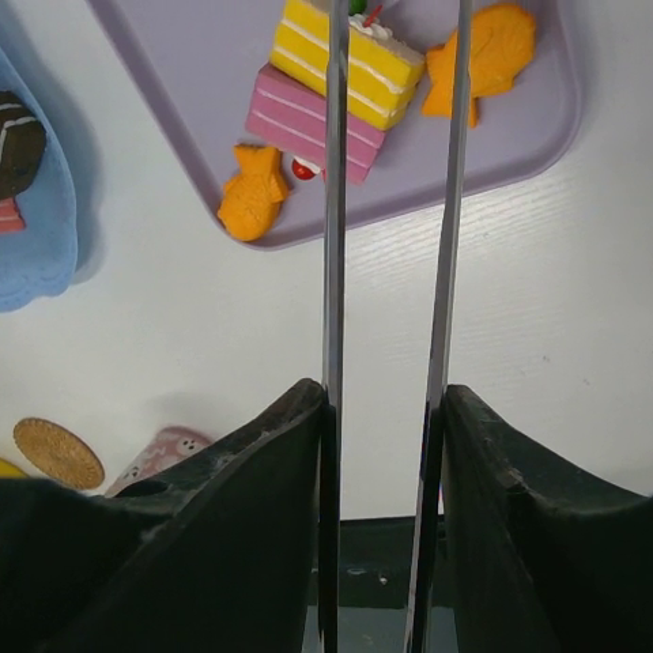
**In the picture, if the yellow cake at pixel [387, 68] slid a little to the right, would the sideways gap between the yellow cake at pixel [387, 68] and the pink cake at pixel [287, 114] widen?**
yes

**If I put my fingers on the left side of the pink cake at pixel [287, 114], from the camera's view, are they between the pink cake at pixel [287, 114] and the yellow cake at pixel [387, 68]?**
no

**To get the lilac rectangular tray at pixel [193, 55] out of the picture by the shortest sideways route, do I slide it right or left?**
left

